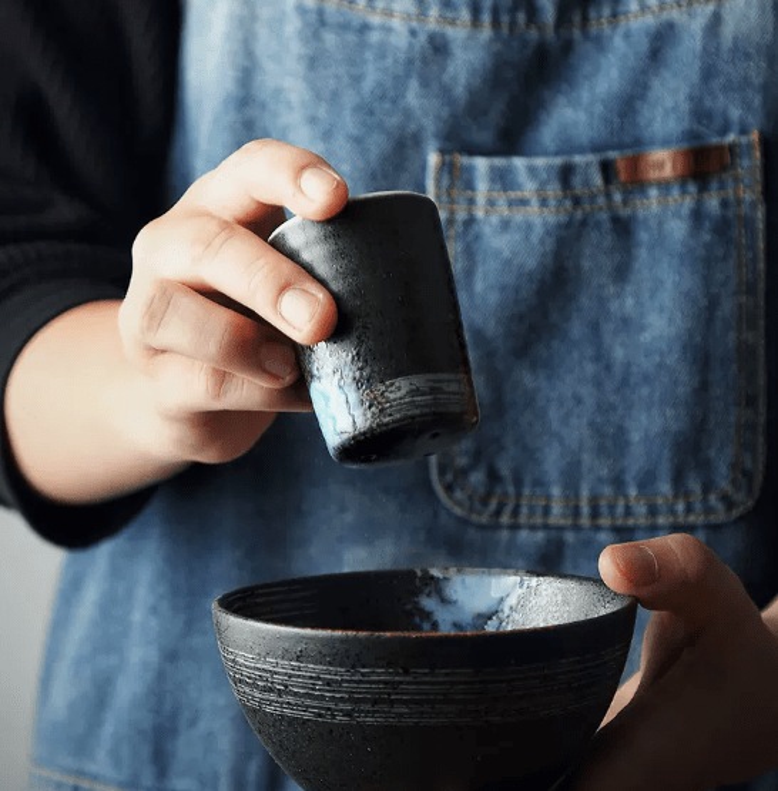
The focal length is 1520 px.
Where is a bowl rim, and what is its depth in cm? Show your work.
Position in the image: (421, 634)
Opposite edges: (211, 609), (634, 600)
Apparent size = √((634 - 211)² + (609 - 600)²) = 423 px
Actual size ≈ 11.9 cm
Distance = focal length · actual size / apparent size = 1520 · 11.9 / 423 = 42.8 cm
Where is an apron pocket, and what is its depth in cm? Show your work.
Position in the image: (607, 335)
Opposite edges: (604, 523), (613, 153)
Apparent size = √((613 - 604)² + (523 - 153)²) = 370 px
Actual size ≈ 14.9 cm
Distance = focal length · actual size / apparent size = 1520 · 14.9 / 370 = 61.2 cm
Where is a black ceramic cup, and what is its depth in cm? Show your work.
Position in the image: (384, 329)
Opposite edges: (364, 195), (403, 458)
Apparent size = √((403 - 364)² + (458 - 195)²) = 266 px
Actual size ≈ 7.8 cm
Distance = focal length · actual size / apparent size = 1520 · 7.8 / 266 = 44.6 cm
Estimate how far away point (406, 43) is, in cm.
61.3
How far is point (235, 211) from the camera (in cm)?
51.4
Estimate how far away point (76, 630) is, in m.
0.68
